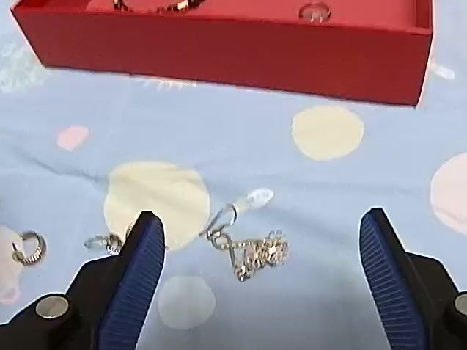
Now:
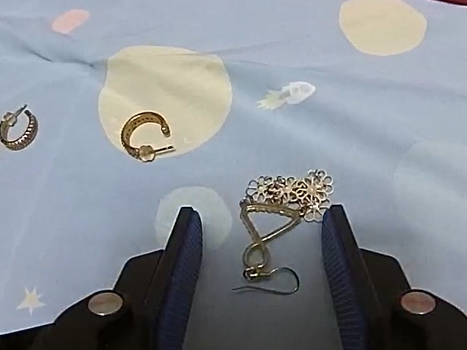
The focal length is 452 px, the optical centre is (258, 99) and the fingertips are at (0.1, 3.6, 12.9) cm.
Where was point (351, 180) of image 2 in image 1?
[300, 265]
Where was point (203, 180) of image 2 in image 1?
[189, 269]
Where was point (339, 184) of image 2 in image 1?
[291, 265]
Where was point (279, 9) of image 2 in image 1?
[243, 124]
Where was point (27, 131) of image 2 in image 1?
[37, 251]
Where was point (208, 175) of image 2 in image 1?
[193, 264]
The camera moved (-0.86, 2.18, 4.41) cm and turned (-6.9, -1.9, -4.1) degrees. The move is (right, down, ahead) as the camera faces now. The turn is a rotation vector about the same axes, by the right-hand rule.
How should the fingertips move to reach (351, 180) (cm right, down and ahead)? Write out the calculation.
In image 1: (300, 265)
Lens distortion: small
Without the rotation = (300, 265) rotated by (6.9, 1.9, 4.1) degrees = (304, 209)
Parallax in x = 304 - 351 = -47 px
Pixels from centre = 304 - 258 = 46 px
Depth = (focal length * move right - pixels from centre * move ahead) / parallax = (452 * (-0.86) - 46 * 4.41) / (-47) = (-388.72 - 202.86) / (-47) = -591.58 / (-47) = 12.6 cm
Right of the camera = (x - centre x) * depth / focal length = (351 - 258) * 12.6 / 452 = 2.6 cm
Down from the camera = (y - centre y) * depth / focal length = (180 - 99) * 12.6 / 452 = 2.3 cm
Offset = (right, down, depth) - fingertips = (2.6, 2.3, 12.6) - (0.1, 3.6, 12.9) = (2.5, -1.3, -0.3) cm
If I closed now, would that point be between the fingertips? maybe
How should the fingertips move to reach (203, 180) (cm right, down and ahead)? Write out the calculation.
In image 1: (189, 269)
Lens distortion: too large to triangulate
Estimated depth ~ 14.1 cm
Right of the camera = (x - centre x) * depth / focal length = (203 - 258) * 14.1 / 452 = -1.7 cm
Down from the camera = (y - centre y) * depth / focal length = (180 - 99) * 14.1 / 452 = 2.5 cm
Offset = (right, down, depth) - fingertips = (-1.7, 2.5, 14.1) - (0.1, 3.6, 12.9) = (-1.8, -1.1, 1.2) cm
If I closed now, would that point be between the fingertips? maybe
